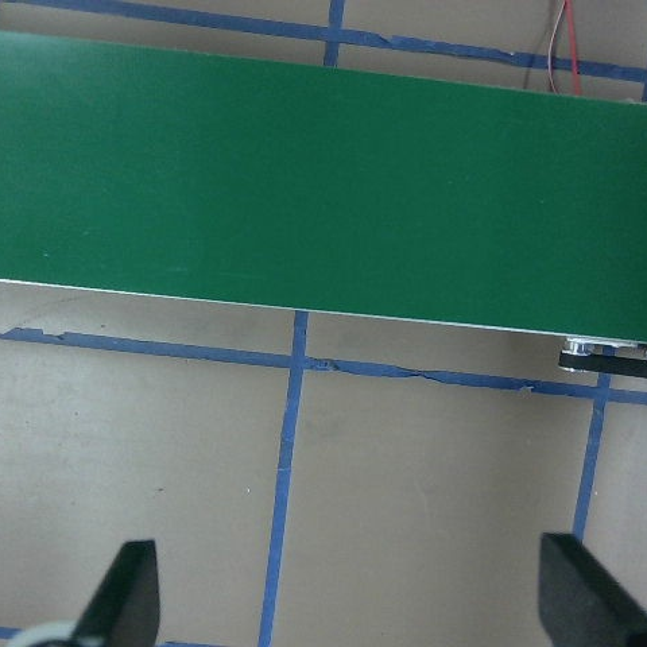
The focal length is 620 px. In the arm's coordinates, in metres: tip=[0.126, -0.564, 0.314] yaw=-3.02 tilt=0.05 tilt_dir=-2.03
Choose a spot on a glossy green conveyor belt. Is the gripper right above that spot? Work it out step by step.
Glossy green conveyor belt: pixel (30, 158)
Where the gripper would land: (305, 378)
Error right in the image ≈ -0.169 m
Error up in the image ≈ 0.150 m
Image right, in the arm's axes = (cos(yaw), sin(yaw)) = (cos(-3.02), sin(-3.02)) = (-0.993, -0.121)
Image up, in the arm's axes = (-sin(yaw), cos(yaw)) = (0.121, -0.993)
Move = error right * image right + error up * image up = -0.169 * (-0.993, -0.121) + 0.150 * (0.121, -0.993) = (0.186, -0.129) m
Goal = tip + move = (0.126, -0.564) + (0.186, -0.129) = (0.312, -0.693) m
Distance to move = sqrt(0.186^2 + (-0.129)^2) = 0.226 m
Lined up (within 0.02 m)? 0.226 >= 0.02, so no
